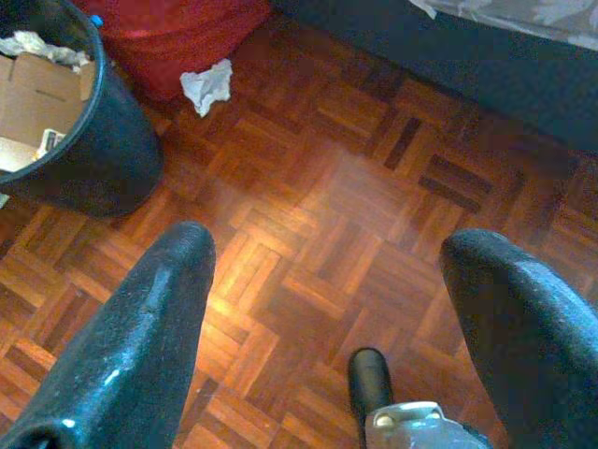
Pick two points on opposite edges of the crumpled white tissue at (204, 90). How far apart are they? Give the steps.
True size ≈ 9.7 cm
Opposite edges: (186, 97), (230, 82)
Apparent size = √((230 − 186)² + (97 − 82)²) = 46 px
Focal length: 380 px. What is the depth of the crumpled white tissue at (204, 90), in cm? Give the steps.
Depth = focal length × true size / apparent size = 380 × 9.7 / 46 = 80.1 cm
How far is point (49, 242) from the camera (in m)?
0.73
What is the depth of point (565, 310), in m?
0.06
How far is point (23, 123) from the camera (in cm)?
59.3
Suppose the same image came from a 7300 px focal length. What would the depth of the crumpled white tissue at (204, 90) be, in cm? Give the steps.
Depth = focal length × true size / apparent size = 7300 × 9.7 / 46 = 1539.3 cm
